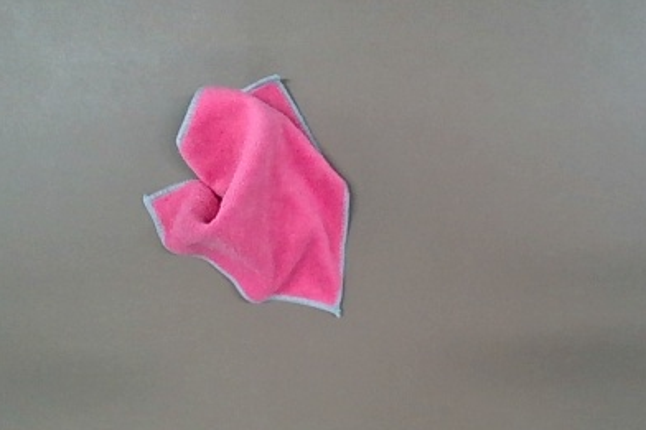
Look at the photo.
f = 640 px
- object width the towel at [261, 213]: 15.8 centimetres.
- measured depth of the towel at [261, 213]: 54.3 centimetres.
